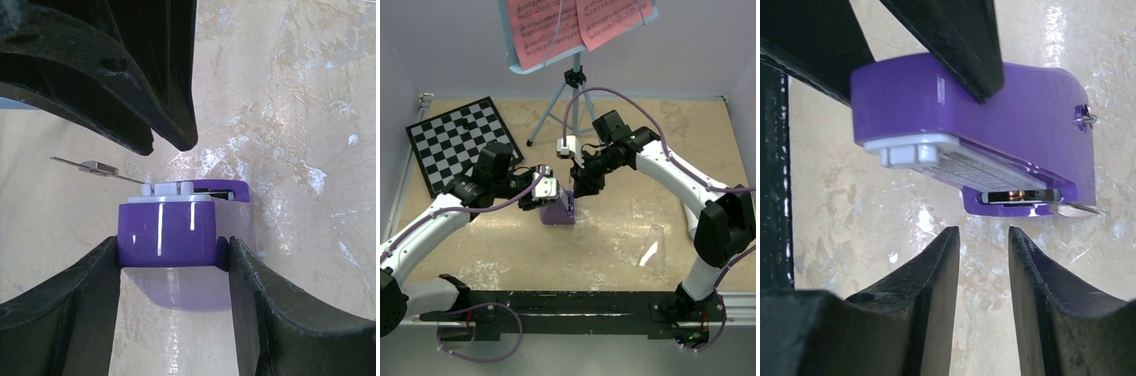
### how far apart the point at <1129, 190> and the purple stapler @ <1015, 102>
[cm]
about 18.3 centimetres

### how far apart the point at <981, 167> and the point at <925, 297>
[cm]
about 7.5 centimetres

### how far apart the point at <1045, 181> and the point at <938, 204>
[cm]
about 14.7 centimetres

### how far apart the point at <874, 212> and the point at <1047, 301>
[cm]
about 27.8 centimetres

